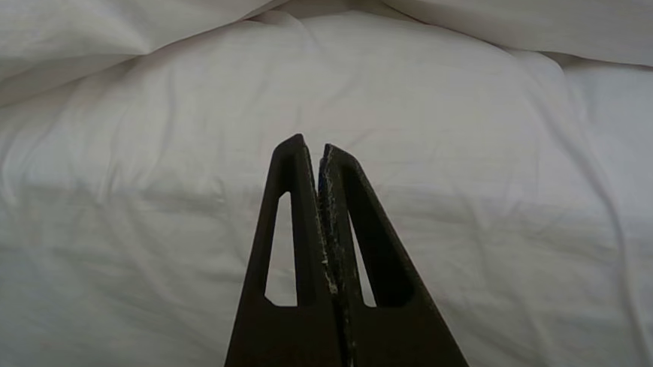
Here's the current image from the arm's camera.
Q: Estimate depth: the bed at (15, 309).
A) 32.7cm
B) 132.8cm
C) 83.2cm
D) 52.1cm
A: A
Q: What depth does the camera see pixel (636, 278) at?
A) 26.9cm
B) 14.6cm
A: A
Q: Checking: how far is pixel (559, 66) from pixel (497, 124)?
A) 38.2cm
B) 7.2cm
C) 12.5cm
D) 21.9cm
A: B
Q: Which one is closer to the lens, pixel (43, 113) or pixel (471, 34), in this image?
A) pixel (471, 34)
B) pixel (43, 113)
A: B
Q: Can you tell how far pixel (559, 66) is from the camera?
A) 30.9cm
B) 21.4cm
A: A
Q: Tell me how far it is between pixel (549, 144) and the bed at (15, 309).
A) 36.6cm
B) 9.2cm
C) 18.4cm
D) 72.9cm
A: A
Q: how far between pixel (471, 34) and pixel (43, 113)
A) 52.5cm
B) 27.3cm
A: B
